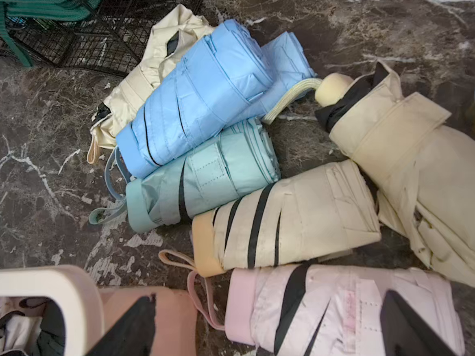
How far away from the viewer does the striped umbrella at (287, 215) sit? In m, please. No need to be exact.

0.21 metres

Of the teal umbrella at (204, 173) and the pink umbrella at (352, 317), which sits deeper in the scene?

the teal umbrella

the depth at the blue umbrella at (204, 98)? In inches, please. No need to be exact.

9 inches

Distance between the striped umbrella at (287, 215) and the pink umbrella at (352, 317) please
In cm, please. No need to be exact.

7 centimetres

